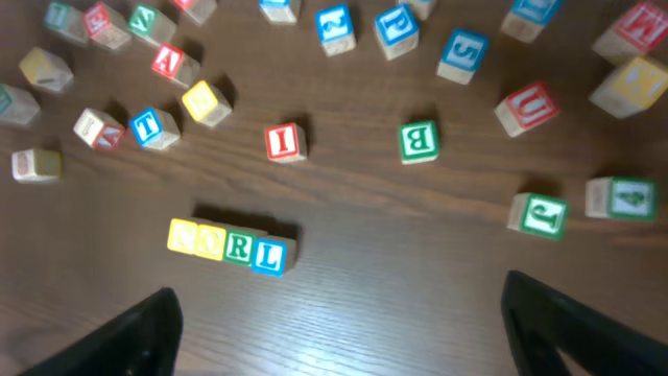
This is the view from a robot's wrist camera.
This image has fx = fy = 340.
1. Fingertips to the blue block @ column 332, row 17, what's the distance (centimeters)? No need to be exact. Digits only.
28
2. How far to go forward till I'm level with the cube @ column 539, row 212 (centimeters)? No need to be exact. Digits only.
16
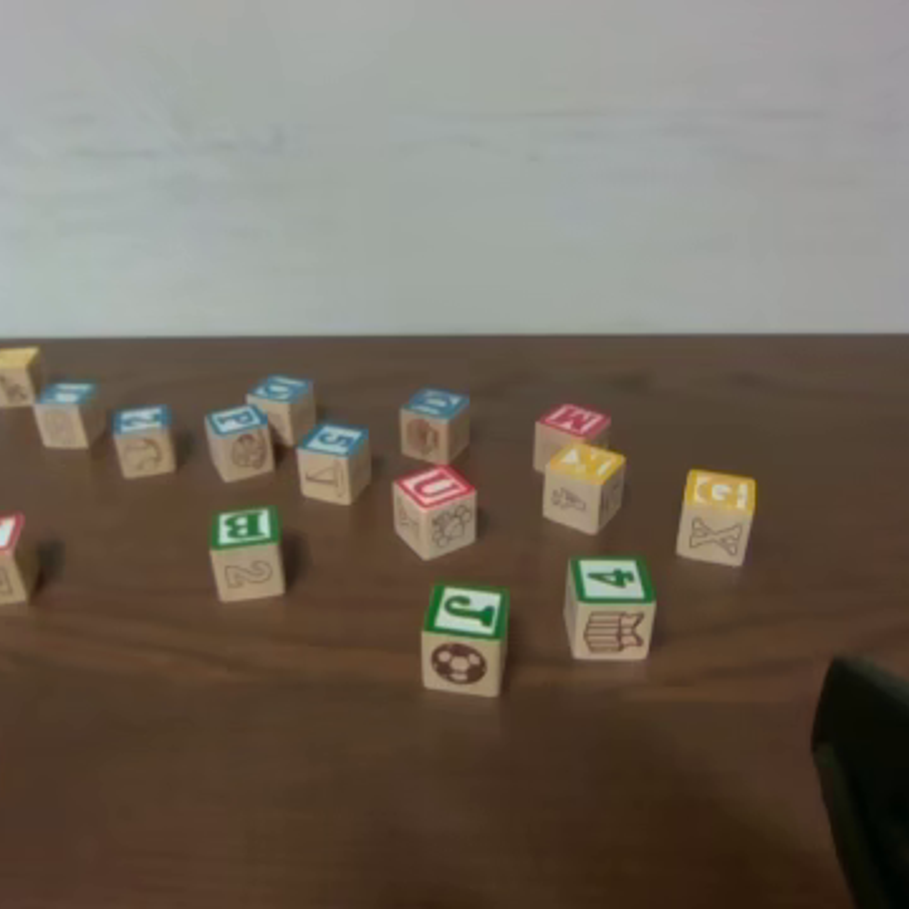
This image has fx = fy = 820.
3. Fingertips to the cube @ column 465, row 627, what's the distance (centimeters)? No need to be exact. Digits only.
22
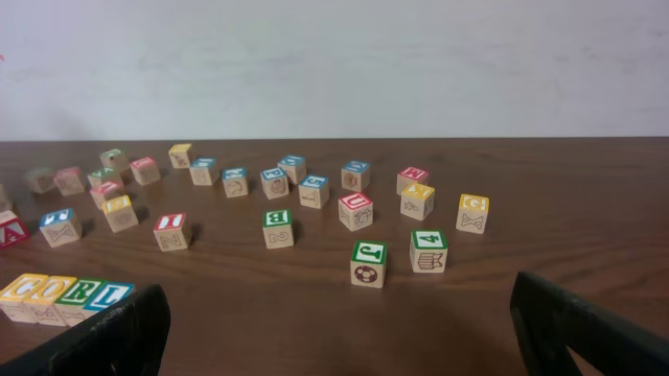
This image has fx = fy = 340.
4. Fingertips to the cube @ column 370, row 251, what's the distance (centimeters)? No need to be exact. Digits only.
23
